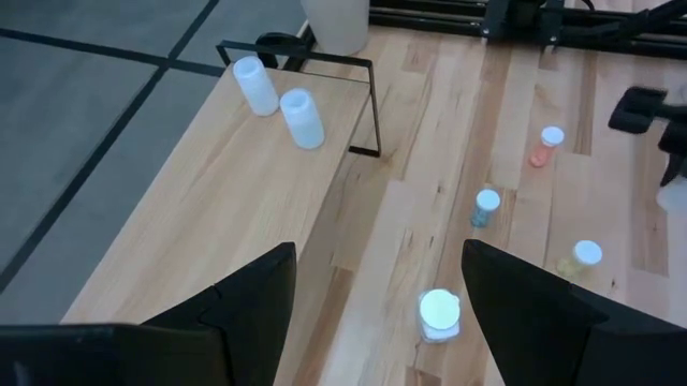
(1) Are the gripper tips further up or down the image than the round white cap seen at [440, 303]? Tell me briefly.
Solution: In the image, the gripper tips appear further up.
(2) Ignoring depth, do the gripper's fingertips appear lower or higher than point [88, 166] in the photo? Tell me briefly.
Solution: In the photo, the gripper's fingertips appear lower than point [88, 166].
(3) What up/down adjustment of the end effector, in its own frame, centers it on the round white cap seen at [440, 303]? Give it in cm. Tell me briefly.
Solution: Shift 16.4cm down.
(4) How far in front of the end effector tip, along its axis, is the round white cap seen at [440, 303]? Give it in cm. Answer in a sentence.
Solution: Depth-wise, along the approach, the round white cap seen at [440, 303] lies in front of the fingers by 19.4cm.
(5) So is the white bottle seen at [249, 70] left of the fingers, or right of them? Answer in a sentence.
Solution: From the hand's current position, the white bottle seen at [249, 70] is to the left.
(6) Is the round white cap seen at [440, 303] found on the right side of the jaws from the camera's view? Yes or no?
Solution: yes
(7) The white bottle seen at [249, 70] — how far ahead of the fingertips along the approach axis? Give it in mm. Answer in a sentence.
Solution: To be level with the white bottle seen at [249, 70], the gripper must still advance 287mm.
